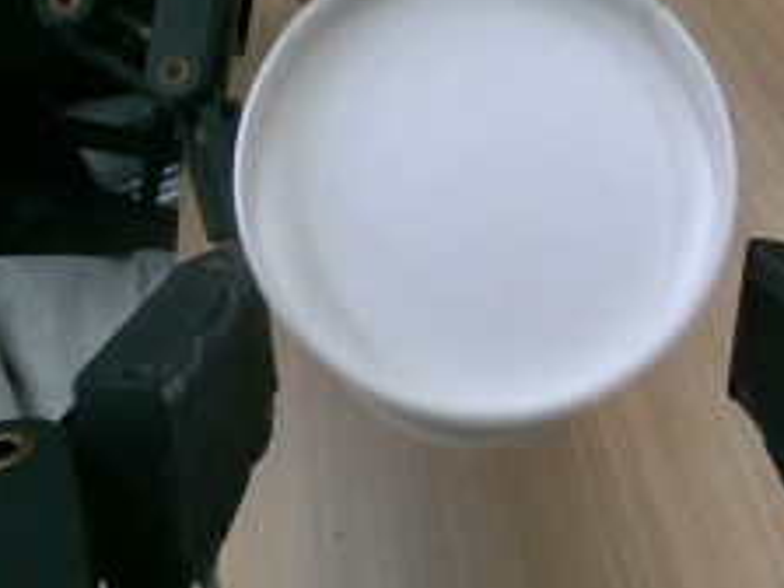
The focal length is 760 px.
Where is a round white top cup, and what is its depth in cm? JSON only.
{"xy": [488, 187], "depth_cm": 8.4}
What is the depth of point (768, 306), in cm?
8.6
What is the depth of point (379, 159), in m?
0.09
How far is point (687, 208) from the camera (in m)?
0.08
